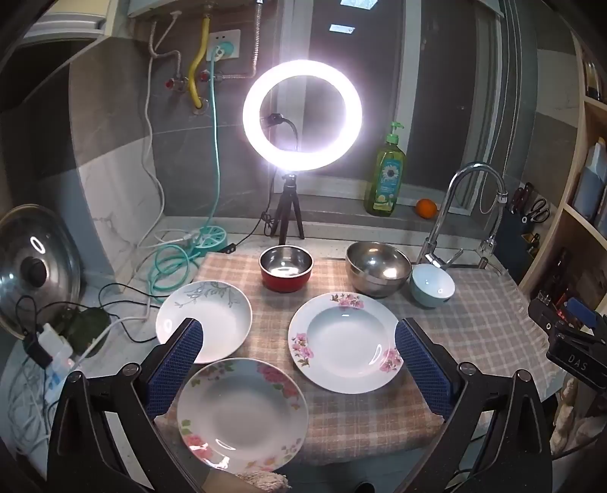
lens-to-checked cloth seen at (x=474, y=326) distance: 40.3cm
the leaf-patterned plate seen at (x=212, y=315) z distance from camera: 40.6cm
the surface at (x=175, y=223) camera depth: 67.5cm
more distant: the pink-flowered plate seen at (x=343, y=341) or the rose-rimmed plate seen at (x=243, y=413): the pink-flowered plate
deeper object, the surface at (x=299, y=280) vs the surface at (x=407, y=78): the surface at (x=407, y=78)
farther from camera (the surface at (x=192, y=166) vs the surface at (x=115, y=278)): the surface at (x=192, y=166)
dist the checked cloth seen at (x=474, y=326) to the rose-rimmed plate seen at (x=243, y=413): 50.4cm
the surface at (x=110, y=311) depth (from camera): 40.0cm
